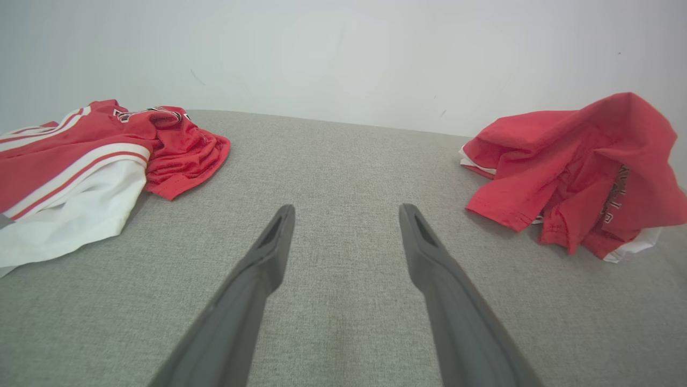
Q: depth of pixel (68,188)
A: 22.5 cm
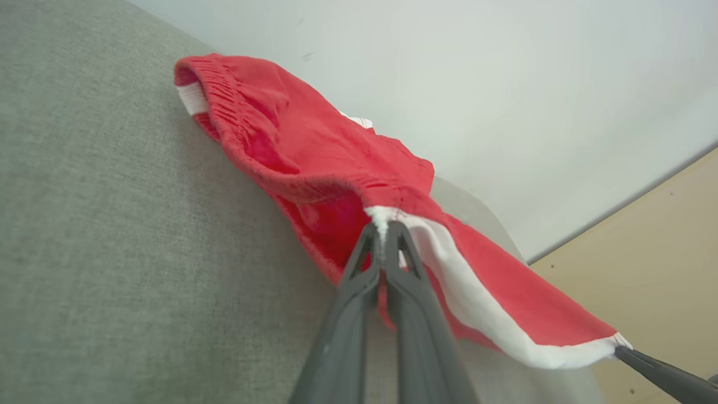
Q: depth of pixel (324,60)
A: 51.7 cm
